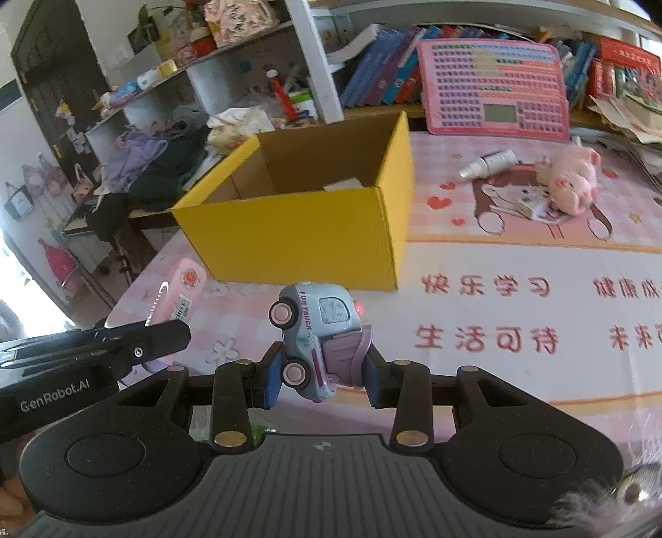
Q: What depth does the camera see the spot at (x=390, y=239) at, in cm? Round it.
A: 26 centimetres.
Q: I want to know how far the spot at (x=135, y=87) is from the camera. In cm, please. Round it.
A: 83 centimetres.
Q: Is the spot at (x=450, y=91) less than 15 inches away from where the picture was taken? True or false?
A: False.
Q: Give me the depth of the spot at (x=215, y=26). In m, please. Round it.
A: 0.58 metres.
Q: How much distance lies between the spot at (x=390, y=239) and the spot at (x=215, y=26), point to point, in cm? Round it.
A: 77 centimetres.
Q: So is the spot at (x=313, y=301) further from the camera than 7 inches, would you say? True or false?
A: False.
